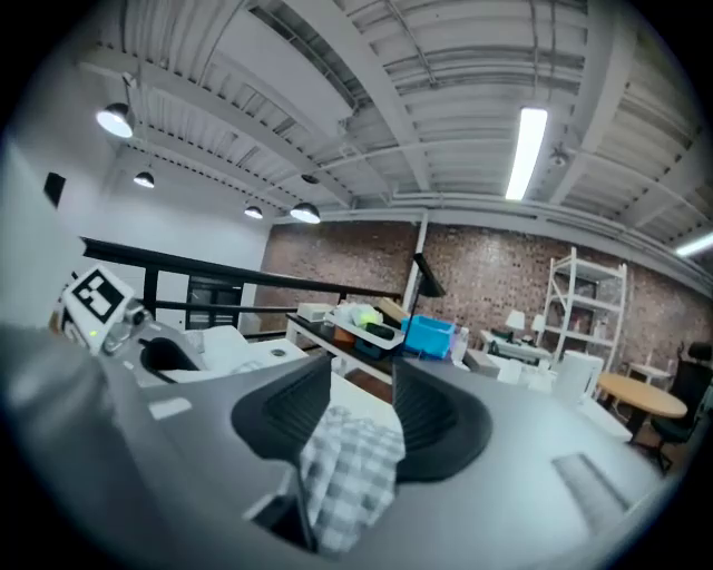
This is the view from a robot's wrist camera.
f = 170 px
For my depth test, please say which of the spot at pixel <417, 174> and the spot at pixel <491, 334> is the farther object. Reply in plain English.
The spot at pixel <417, 174>, by depth.
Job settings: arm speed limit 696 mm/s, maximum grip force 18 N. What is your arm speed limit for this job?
696 mm/s
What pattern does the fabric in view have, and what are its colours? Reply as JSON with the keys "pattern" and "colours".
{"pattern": "checkered", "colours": ["grey", "white"]}
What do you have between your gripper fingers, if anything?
A checkered cloth
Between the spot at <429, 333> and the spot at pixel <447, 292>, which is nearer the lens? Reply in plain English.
The spot at <429, 333>, by the look of it.
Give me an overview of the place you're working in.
You're in a large indoor room with a white beamed ceiling, hanging lamps and a brick wall at the back. Tables hold assorted items, including a bright blue container, and a tall white shelving unit stands near a round wooden table on the right. A black railing runs along the left side.
